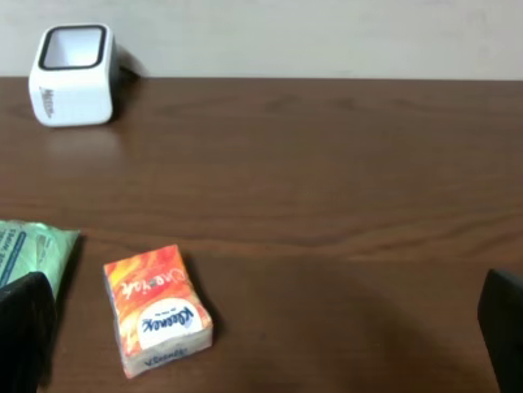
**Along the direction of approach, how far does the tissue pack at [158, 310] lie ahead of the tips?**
It's 11.4 cm.

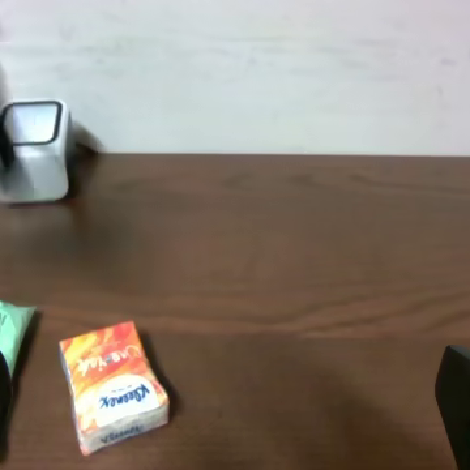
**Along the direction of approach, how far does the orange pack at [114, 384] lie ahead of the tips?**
It's 11.5 cm.

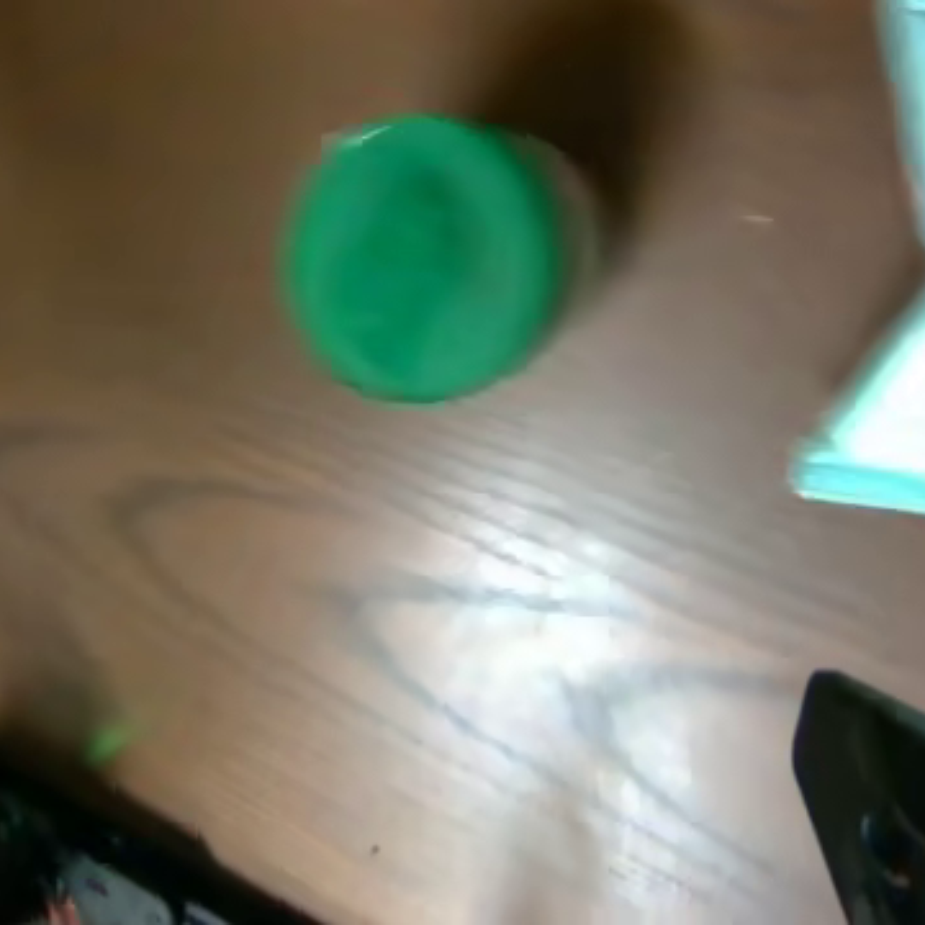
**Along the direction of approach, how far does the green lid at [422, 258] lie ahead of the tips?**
It's 11.3 cm.

